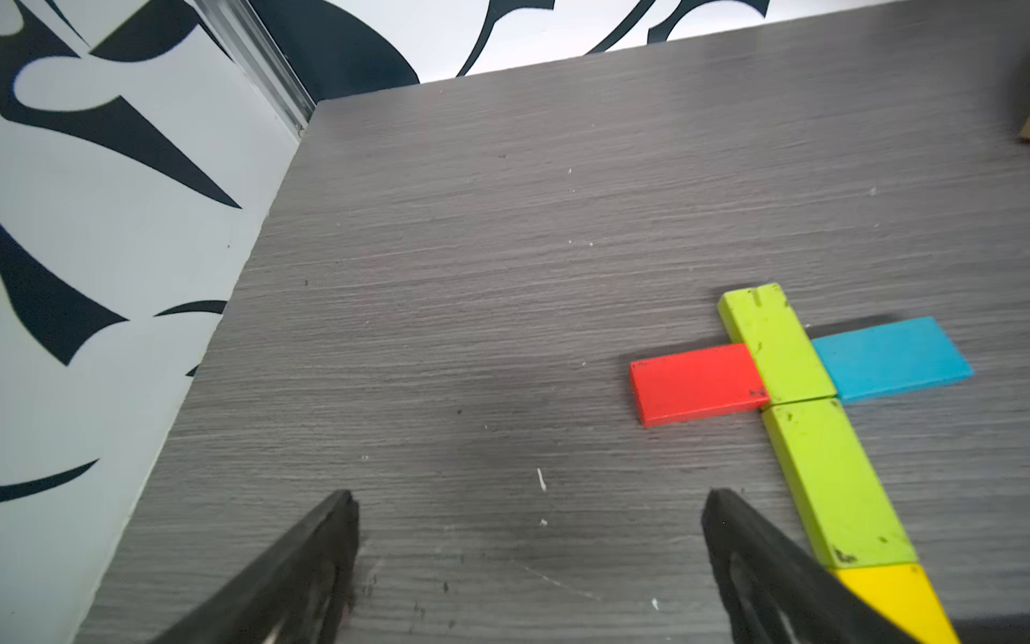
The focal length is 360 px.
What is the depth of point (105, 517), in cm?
24.8
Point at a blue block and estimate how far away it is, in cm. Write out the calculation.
Location: (903, 356)
Edges: (886, 324), (899, 392)
Size in the image = √((899 - 886)² + (392 - 324)²) = 69 px
Physical size ≈ 3.3 cm
Depth = focal length × physical size / size in the image = 360 × 3.3 / 69 = 17.2 cm
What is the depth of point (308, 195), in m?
0.344
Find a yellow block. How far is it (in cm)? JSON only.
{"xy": [896, 588], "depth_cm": 13.8}
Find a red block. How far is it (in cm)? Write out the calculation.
Location: (703, 383)
Edges: (635, 395), (758, 374)
Size in the image = √((758 - 635)² + (395 - 374)²) = 125 px
Physical size ≈ 6.3 cm
Depth = focal length × physical size / size in the image = 360 × 6.3 / 125 = 18.1 cm
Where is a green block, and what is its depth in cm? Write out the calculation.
Location: (849, 519)
Edges: (797, 508), (873, 469)
Size in the image = √((873 - 797)² + (508 - 469)²) = 85 px
Physical size ≈ 3.5 cm
Depth = focal length × physical size / size in the image = 360 × 3.5 / 85 = 14.8 cm
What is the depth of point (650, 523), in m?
0.169
